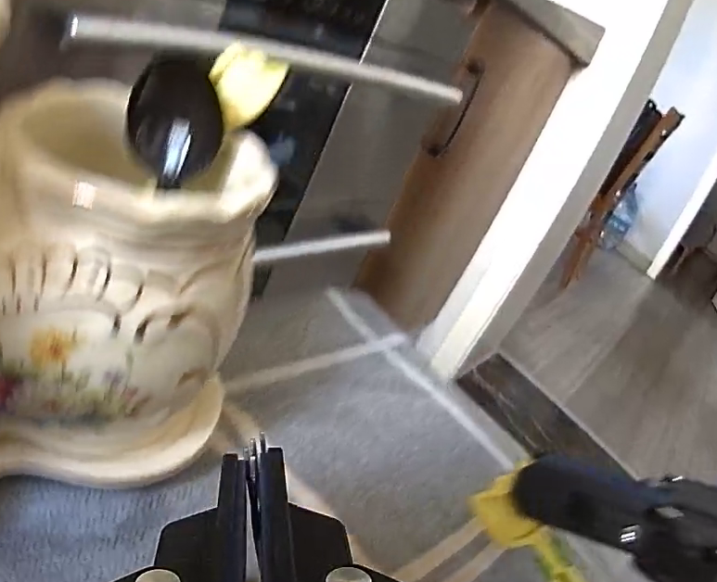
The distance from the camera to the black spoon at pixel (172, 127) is 155 mm.
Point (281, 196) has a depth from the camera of 614 mm.
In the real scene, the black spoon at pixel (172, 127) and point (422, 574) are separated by 191 mm, point to point.
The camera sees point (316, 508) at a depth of 218 mm.
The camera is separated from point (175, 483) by 191 mm.
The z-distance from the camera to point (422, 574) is 213 mm.
